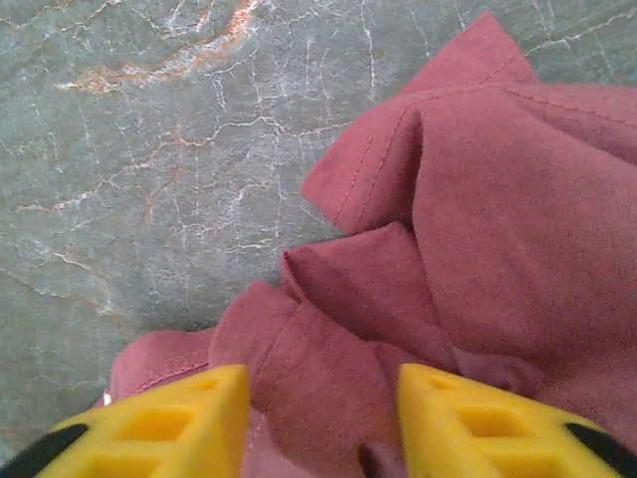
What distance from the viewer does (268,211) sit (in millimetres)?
142

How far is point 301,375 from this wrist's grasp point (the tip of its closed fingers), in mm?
6

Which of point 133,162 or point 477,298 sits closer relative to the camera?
point 477,298

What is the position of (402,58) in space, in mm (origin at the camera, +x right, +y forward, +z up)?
(24, 117, 54)

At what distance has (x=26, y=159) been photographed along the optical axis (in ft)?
0.613

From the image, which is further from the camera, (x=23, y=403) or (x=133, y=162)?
(x=23, y=403)

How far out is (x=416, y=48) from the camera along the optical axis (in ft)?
0.379

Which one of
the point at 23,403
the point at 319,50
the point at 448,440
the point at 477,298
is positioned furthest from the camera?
the point at 23,403

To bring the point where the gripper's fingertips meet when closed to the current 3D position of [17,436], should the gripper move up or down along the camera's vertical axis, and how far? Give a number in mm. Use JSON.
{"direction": "down", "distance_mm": 80}

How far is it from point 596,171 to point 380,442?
7.3 cm

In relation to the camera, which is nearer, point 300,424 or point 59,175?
point 300,424

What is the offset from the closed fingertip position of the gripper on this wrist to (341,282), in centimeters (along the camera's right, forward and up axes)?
(0.5, 2.3, 2.1)

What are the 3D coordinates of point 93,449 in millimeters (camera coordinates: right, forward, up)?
(-35, 58, -32)

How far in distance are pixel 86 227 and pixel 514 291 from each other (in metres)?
0.178

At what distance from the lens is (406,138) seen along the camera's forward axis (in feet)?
0.295

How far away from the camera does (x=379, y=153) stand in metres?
0.095

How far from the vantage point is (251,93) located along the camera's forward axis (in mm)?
138

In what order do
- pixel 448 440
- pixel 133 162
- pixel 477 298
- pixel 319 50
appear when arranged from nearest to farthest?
1. pixel 448 440
2. pixel 477 298
3. pixel 319 50
4. pixel 133 162

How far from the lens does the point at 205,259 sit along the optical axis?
15.5 cm

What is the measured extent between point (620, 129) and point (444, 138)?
0.107 ft

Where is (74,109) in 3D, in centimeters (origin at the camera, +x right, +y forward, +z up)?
(-11.0, 17.1, 5.6)

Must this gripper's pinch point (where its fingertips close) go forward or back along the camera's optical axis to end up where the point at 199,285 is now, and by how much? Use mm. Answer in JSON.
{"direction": "forward", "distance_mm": 65}

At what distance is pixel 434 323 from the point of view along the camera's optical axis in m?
0.105

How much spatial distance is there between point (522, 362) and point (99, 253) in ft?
0.570

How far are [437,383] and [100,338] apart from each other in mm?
168

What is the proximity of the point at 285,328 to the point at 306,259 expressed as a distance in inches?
1.04

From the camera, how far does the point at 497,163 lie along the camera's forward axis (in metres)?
0.076
